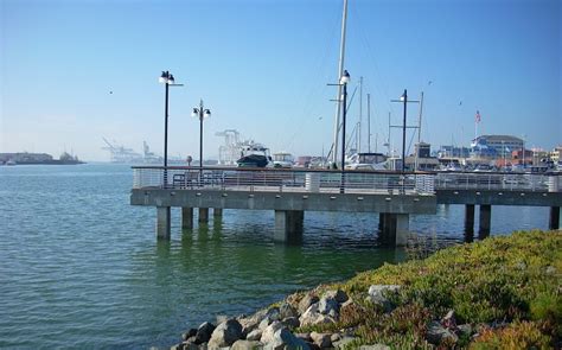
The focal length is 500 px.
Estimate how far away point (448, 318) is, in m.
8.68
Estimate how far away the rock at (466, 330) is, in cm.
840.6
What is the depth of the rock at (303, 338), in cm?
870.3
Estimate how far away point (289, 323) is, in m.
10.12
